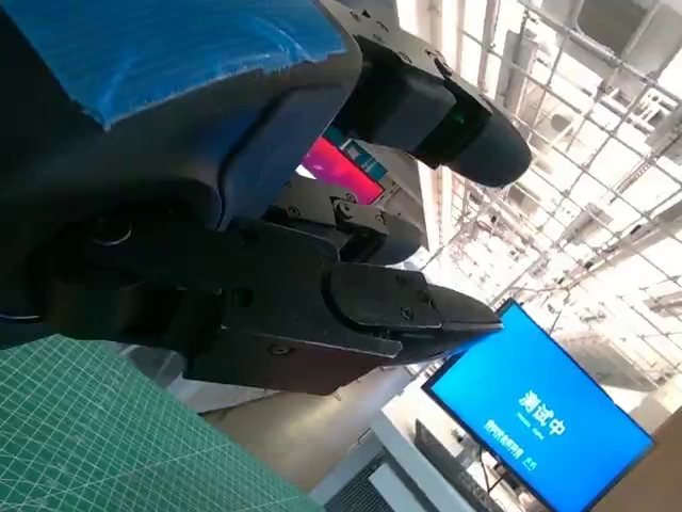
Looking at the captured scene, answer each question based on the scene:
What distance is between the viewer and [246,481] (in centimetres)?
44.2

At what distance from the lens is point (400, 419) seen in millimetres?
1010

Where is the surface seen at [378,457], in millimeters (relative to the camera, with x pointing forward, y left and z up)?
(996, -94, -475)

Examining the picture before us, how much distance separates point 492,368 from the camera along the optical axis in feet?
3.411

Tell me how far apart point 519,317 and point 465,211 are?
4190mm

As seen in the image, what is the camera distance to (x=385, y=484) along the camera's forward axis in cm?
89.0

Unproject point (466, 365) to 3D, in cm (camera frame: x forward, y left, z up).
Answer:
(104.0, -31.6, -26.6)

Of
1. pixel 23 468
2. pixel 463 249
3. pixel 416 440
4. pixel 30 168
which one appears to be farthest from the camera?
pixel 463 249

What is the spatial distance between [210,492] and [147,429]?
0.083m

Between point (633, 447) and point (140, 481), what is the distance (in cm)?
116.0

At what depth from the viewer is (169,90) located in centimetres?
5.2

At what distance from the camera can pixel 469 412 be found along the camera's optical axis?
1.029 m

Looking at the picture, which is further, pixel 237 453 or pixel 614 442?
pixel 614 442

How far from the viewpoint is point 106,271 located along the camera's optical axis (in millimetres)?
61

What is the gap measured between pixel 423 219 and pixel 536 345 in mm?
3895

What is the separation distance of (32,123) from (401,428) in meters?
1.011

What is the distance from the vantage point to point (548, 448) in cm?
101.9

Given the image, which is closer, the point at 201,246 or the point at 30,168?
the point at 30,168

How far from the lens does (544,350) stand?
3.437ft

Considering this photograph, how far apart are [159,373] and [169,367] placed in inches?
1.67

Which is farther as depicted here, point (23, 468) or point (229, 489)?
point (229, 489)

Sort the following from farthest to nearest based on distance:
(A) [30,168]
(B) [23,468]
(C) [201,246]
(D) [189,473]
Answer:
(D) [189,473] → (B) [23,468] → (C) [201,246] → (A) [30,168]

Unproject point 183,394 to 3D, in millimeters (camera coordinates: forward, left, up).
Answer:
(1494, 559, -486)
